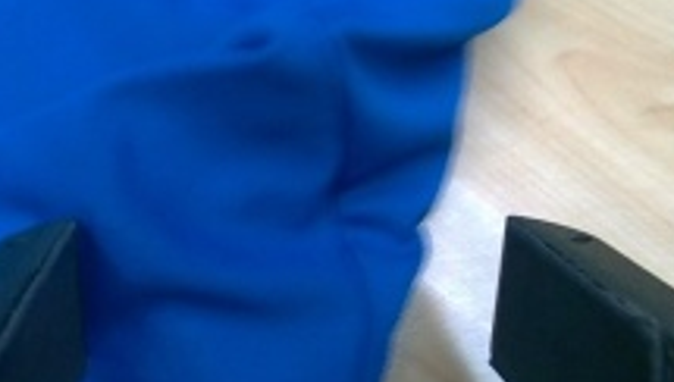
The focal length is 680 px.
What's the distance to the spot at pixel (562, 289) from the camera position? Answer in mm.
84 mm
What's the distance to the spot at pixel (173, 139) from the camera position? Answer in mm.
100 mm
What's the distance to the spot at pixel (346, 92) from the camera position? Answer in mm.
108 mm
